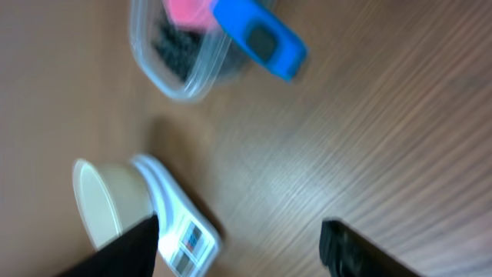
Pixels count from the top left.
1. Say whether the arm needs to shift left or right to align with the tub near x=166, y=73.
left
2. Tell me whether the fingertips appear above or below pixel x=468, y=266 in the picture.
above
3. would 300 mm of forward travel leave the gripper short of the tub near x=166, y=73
no
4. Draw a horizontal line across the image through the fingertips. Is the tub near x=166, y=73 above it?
yes
